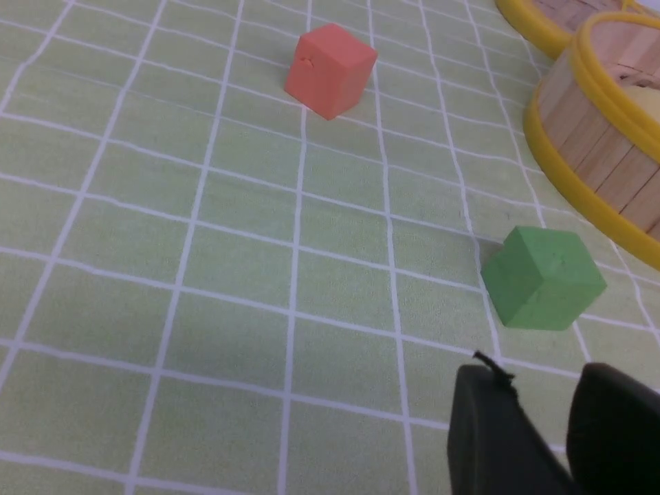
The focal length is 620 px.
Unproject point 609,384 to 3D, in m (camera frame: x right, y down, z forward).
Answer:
(0.047, 0.023, 0.108)

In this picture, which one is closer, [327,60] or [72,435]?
[72,435]

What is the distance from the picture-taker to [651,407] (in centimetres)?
10.2

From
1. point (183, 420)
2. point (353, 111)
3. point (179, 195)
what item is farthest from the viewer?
point (353, 111)

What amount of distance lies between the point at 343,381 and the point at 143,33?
0.820 feet

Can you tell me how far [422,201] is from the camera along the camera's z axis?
34.4cm

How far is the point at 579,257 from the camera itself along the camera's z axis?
0.294 metres

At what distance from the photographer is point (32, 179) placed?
25.7 centimetres

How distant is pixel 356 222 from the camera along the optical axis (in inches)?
12.29

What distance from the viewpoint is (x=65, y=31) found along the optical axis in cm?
34.3

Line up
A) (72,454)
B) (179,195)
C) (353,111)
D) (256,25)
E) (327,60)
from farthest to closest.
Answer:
1. (256,25)
2. (353,111)
3. (327,60)
4. (179,195)
5. (72,454)

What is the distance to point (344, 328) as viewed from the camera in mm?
260

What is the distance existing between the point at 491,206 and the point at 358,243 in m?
0.103

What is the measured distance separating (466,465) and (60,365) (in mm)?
153

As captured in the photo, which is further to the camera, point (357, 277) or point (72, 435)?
point (357, 277)

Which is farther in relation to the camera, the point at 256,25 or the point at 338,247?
the point at 256,25

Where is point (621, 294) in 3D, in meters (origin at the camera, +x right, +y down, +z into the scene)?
(0.157, 0.026, 0.346)

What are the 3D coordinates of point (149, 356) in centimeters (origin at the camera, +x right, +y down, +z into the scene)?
(-6.5, 3.9, 21.9)

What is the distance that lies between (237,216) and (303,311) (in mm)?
58

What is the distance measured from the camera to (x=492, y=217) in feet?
1.170

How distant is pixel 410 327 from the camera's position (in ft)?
0.899

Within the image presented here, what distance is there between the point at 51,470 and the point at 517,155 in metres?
0.338

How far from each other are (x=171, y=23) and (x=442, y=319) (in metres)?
0.253
